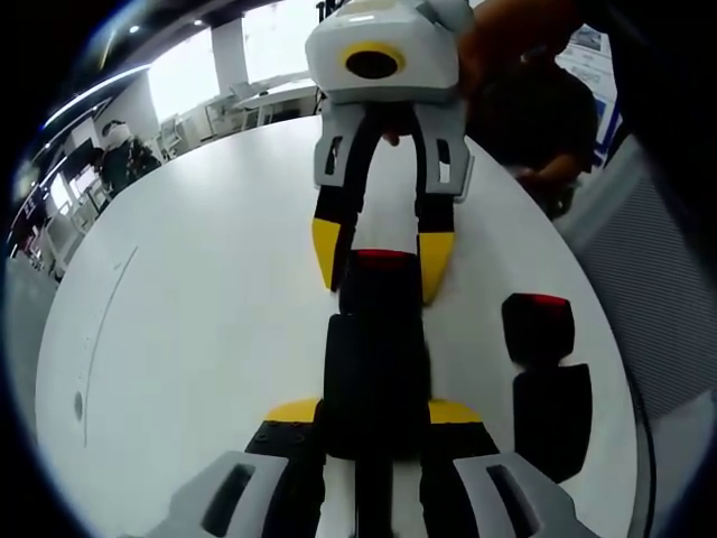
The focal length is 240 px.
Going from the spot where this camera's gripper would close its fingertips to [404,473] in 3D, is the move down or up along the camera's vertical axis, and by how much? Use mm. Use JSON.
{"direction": "down", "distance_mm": 44}

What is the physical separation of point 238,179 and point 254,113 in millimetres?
2035

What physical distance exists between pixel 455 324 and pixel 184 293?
0.230m

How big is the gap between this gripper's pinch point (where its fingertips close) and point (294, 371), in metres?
0.054

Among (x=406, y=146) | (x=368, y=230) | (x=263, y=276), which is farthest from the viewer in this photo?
(x=406, y=146)

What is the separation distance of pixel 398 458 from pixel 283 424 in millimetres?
69

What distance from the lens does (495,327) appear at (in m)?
0.149

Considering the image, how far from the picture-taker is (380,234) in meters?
0.202

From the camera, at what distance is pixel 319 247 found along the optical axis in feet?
0.496

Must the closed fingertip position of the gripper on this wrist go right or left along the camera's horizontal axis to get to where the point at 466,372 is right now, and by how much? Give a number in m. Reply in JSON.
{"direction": "right", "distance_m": 0.057}

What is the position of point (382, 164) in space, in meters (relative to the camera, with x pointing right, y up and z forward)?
(0.018, 0.159, 0.283)

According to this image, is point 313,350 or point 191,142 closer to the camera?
point 313,350

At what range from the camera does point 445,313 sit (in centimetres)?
15.7

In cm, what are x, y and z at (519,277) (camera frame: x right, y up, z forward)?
(12.8, 0.7, 17.4)

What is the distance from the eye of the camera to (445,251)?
0.135 metres

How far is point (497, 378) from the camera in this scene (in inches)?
5.04

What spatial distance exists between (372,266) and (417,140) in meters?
0.088

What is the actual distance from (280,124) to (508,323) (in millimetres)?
613

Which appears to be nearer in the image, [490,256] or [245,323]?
[245,323]

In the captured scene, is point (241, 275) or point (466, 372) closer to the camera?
point (466, 372)

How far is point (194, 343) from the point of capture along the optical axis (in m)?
0.143

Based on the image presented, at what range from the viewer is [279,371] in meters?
0.135

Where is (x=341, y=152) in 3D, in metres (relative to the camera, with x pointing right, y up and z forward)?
(-0.018, 0.084, 0.133)

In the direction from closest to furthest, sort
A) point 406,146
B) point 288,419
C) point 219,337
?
point 288,419, point 219,337, point 406,146

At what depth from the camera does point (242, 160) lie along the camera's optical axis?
0.331m

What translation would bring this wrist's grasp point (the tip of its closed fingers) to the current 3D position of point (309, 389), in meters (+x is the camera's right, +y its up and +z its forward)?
(-0.039, -0.003, 0.013)

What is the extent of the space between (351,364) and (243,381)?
0.080 meters
